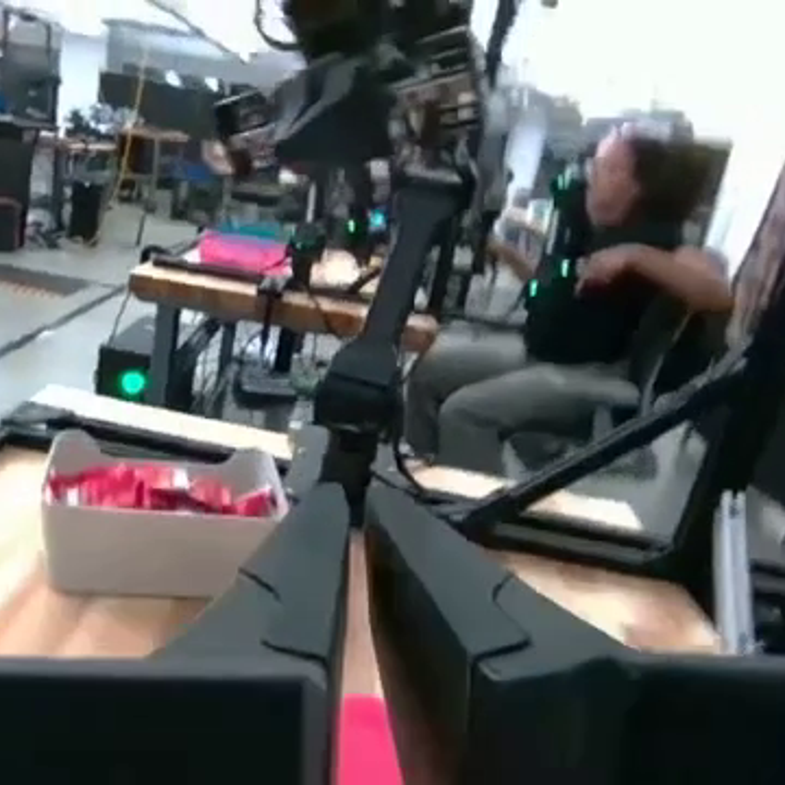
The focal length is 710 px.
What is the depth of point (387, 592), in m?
0.087
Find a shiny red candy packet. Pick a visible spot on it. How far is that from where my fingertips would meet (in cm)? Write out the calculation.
Where the fingertips would meet: at (362, 522), depth ≈ 11.0 cm
Shiny red candy packet: at (125, 487), depth ≈ 58.1 cm
Forward = object depth - fingertip depth = 58.1 - 11.0 = 47.1 cm
Right of the fingertips ≈ -15.1 cm
Down from the fingertips ≈ 5.4 cm
Total distance = √(forward² + right² + down²) = √(47.1² + (-15.1)² + 5.4²) = 49.8 cm
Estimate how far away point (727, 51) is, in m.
4.209
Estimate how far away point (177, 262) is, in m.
1.916
